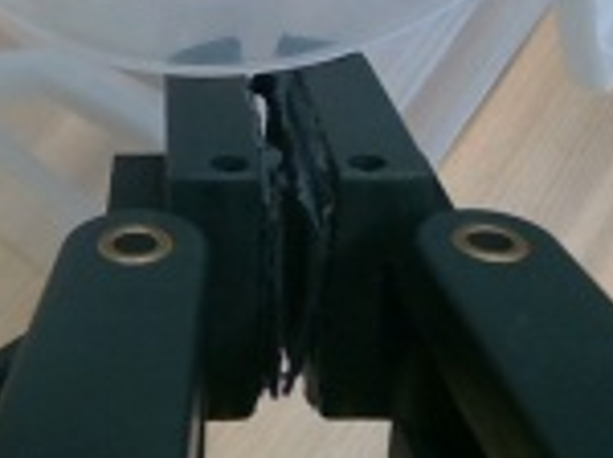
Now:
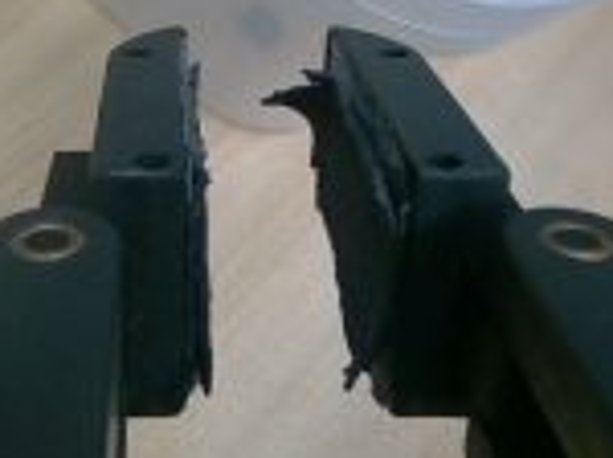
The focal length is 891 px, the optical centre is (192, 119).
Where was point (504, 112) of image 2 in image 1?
hidden
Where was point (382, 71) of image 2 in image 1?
on the gripper
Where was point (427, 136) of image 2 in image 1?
on the gripper
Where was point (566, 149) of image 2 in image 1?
hidden
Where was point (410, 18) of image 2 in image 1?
moved
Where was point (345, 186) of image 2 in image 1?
on the gripper
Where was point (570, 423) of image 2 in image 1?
on the gripper
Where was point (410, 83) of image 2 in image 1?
on the gripper
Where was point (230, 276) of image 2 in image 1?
out of view
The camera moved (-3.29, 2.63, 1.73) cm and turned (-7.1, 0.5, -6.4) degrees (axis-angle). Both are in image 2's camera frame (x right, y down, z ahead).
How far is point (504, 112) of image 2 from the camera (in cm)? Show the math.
In image 1: hidden, so can't triangulate
Depth by eye ≈ 25.4 cm
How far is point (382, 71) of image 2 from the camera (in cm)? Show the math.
In image 1: it moves with the camera, so can't triangulate
Depth by eye ≈ 10.2 cm
